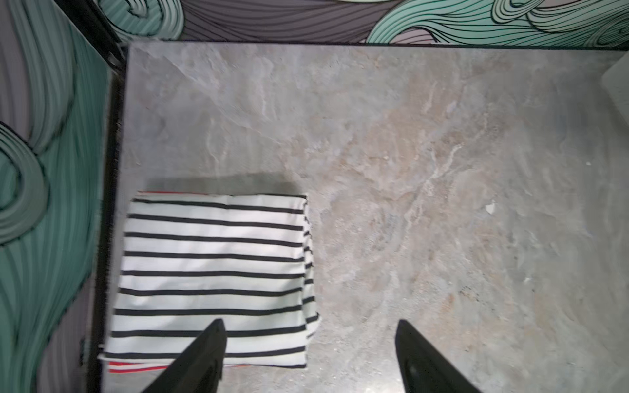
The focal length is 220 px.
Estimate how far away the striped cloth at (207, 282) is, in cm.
22.9
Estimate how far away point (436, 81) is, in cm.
41.8
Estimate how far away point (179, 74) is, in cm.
35.0
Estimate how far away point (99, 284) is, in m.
0.306
